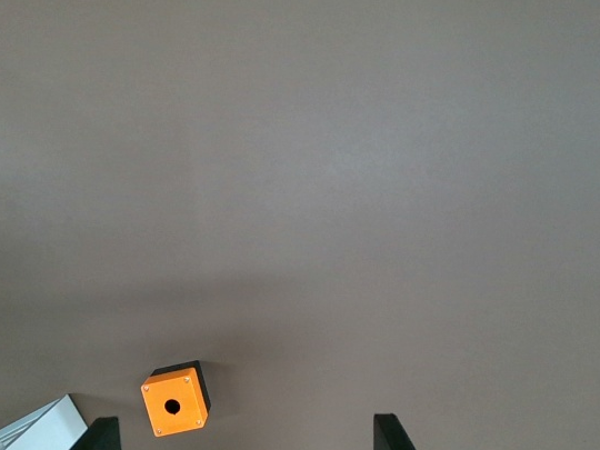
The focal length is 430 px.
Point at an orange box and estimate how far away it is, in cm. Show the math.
Location: (176, 397)
Edge pixels: (168, 366), (184, 431)
Size in pixels = sqrt((184 - 168)**2 + (431 - 366)**2) = 67 px
Actual size ~ 9.5 cm
Distance from the camera = focal length * actual size / size in pixels = 430 * 9.5 / 67 = 61.0 cm
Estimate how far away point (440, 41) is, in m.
0.58
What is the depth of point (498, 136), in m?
0.59
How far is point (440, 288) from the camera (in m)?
0.62
